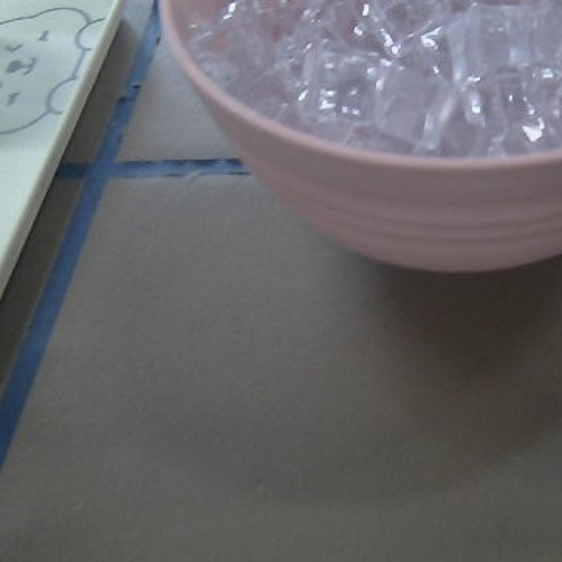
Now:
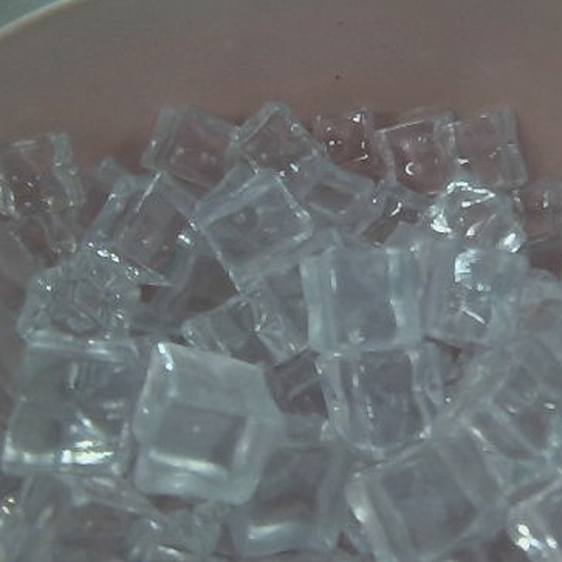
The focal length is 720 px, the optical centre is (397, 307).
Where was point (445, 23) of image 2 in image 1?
out of view
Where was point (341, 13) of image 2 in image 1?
out of view
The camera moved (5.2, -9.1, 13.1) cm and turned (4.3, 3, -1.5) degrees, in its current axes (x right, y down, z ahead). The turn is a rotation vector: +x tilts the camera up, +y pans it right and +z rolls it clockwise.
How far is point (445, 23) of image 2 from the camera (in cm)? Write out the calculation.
In image 1: out of view, so can't triangulate
Depth by eye ≈ 20.3 cm
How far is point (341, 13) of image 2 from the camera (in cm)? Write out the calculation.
In image 1: out of view, so can't triangulate
Depth by eye ≈ 20.7 cm
